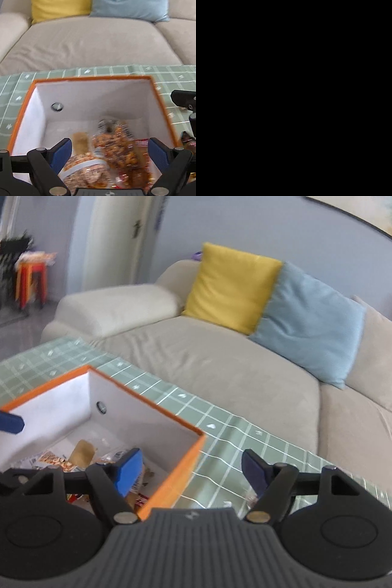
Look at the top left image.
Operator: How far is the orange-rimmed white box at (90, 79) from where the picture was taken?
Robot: Approximately 0.297 metres
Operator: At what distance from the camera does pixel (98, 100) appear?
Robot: Approximately 0.327 metres
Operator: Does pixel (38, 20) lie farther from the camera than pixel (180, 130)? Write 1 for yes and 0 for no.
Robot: 1
